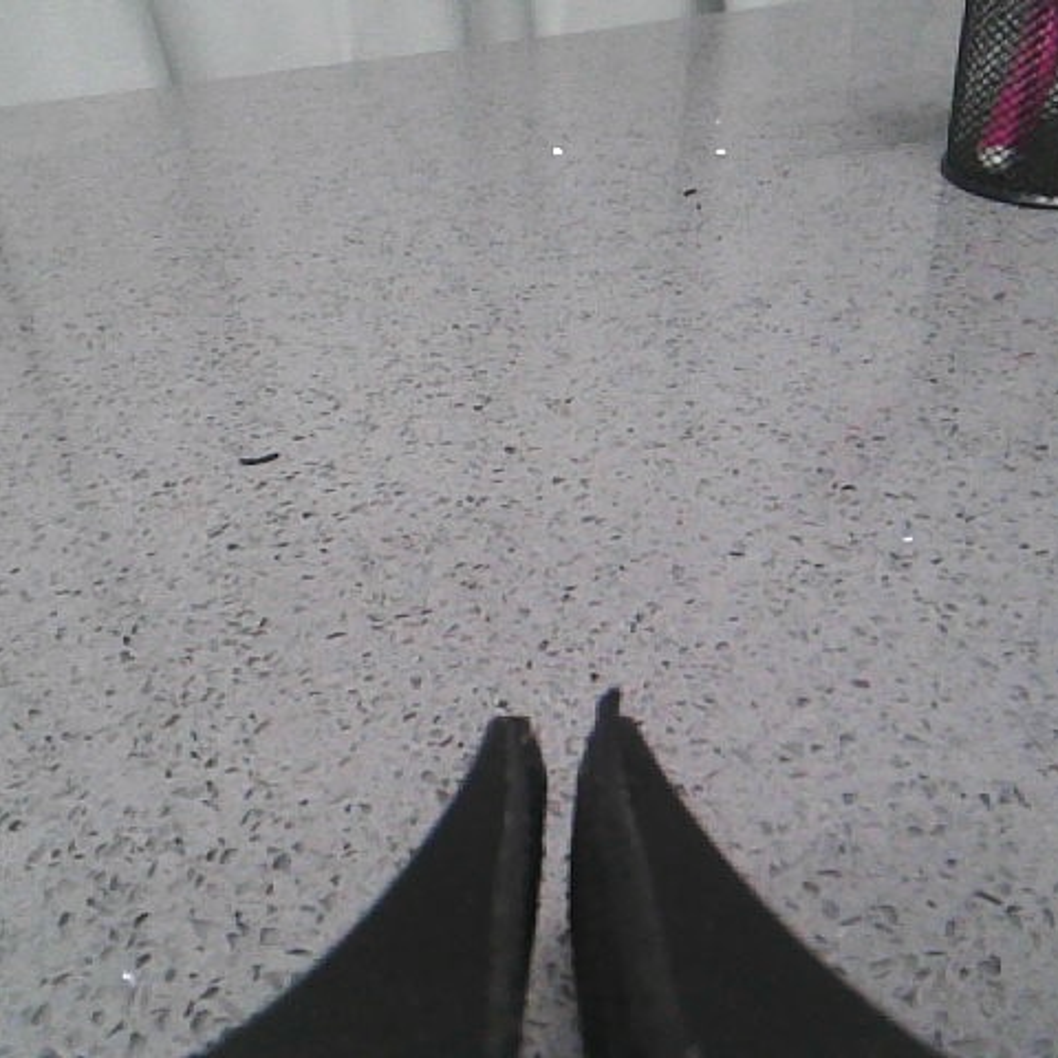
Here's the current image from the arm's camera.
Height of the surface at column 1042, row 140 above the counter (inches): 0.8
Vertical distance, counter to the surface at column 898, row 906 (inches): 0.0
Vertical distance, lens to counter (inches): 5.3
